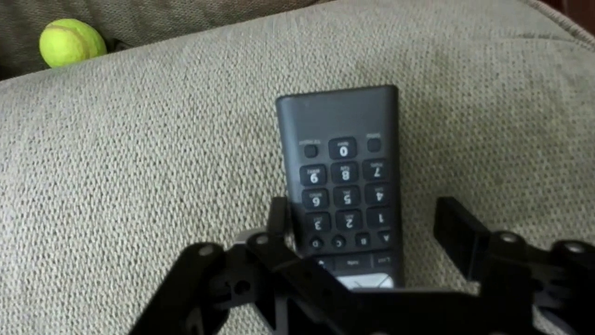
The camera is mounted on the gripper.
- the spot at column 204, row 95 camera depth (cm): 18.1
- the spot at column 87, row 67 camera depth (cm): 21.4
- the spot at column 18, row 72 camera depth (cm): 38.7
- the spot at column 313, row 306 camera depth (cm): 8.2
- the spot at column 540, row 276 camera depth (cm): 11.2
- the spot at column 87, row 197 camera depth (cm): 17.2
